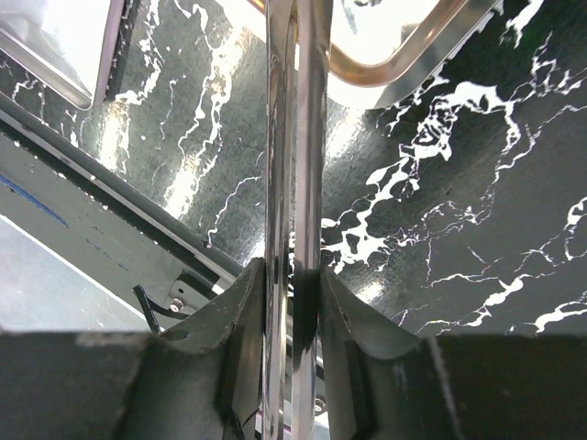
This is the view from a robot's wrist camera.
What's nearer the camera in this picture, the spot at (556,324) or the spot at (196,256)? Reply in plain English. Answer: Looking at the spot at (556,324) and the spot at (196,256), the camera sits closer to the spot at (556,324).
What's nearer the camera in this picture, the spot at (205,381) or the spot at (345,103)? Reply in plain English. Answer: Looking at the spot at (205,381) and the spot at (345,103), the camera sits closer to the spot at (205,381).
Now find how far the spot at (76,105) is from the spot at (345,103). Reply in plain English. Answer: The actual distance between the spot at (345,103) and the spot at (76,105) is close to 204 mm.
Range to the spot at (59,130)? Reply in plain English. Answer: In camera coordinates, the spot at (59,130) has a depth of 303 mm.
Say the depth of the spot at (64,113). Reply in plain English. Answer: In this image, the depth of the spot at (64,113) is roughly 290 mm.
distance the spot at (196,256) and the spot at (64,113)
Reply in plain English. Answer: The distance of the spot at (196,256) from the spot at (64,113) is about 161 mm.
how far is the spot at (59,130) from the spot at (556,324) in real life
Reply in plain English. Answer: The estimated distance from the spot at (59,130) to the spot at (556,324) is 406 mm.
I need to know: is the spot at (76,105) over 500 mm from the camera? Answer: nope
